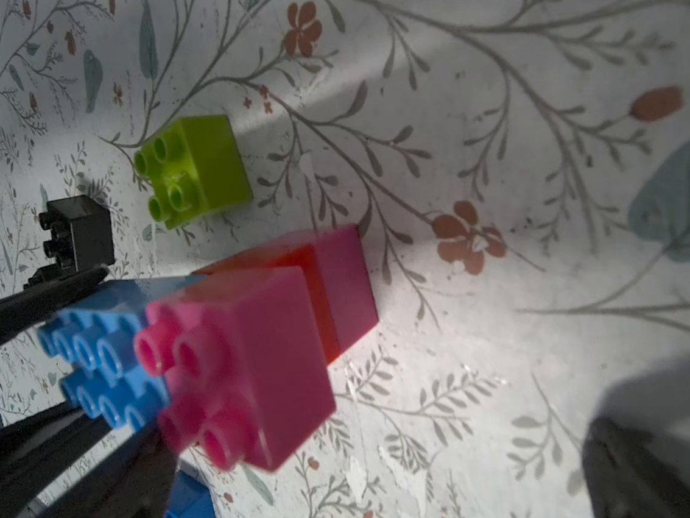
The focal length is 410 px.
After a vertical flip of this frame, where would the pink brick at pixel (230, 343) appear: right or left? Left
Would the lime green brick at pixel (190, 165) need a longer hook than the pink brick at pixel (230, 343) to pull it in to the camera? Yes
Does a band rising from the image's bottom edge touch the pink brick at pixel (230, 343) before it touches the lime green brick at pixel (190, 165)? Yes
